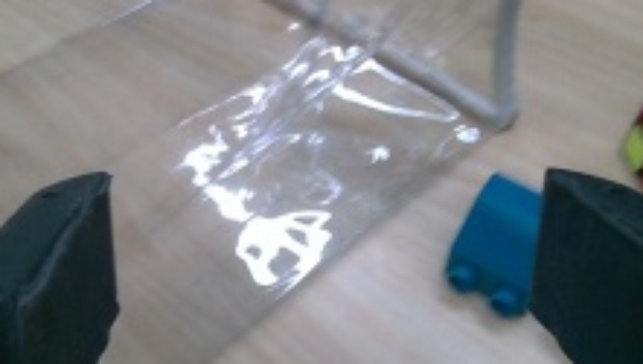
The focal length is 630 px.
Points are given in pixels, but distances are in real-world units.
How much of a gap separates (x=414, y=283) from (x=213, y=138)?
0.359ft

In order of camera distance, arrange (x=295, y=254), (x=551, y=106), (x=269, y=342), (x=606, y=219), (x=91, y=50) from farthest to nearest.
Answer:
1. (x=91, y=50)
2. (x=551, y=106)
3. (x=295, y=254)
4. (x=269, y=342)
5. (x=606, y=219)

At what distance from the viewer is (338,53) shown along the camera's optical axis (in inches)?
12.58

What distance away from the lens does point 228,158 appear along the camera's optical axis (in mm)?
272

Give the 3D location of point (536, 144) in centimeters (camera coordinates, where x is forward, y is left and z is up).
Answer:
(28.1, -9.2, 1.6)

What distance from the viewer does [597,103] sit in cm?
29.8

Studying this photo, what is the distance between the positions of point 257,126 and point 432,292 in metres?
0.108

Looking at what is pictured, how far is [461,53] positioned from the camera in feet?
1.053

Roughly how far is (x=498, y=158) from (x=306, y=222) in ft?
0.289

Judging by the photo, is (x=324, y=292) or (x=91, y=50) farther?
(x=91, y=50)

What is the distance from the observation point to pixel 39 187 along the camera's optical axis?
0.260m

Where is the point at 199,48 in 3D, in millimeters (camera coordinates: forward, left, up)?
(322, 64, 69)

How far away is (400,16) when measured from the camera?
1.118ft

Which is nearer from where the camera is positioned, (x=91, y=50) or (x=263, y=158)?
(x=263, y=158)

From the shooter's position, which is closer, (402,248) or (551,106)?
(402,248)

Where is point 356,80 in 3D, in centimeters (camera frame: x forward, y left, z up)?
(30.6, -1.6, 4.9)

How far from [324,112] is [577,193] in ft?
0.674

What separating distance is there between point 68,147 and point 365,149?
0.132 metres

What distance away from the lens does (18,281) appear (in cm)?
6.5

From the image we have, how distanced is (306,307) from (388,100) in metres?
0.115

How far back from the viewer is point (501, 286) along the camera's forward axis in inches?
8.71

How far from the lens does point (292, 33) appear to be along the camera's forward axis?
33.0cm

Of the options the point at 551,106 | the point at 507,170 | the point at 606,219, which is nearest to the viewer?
the point at 606,219
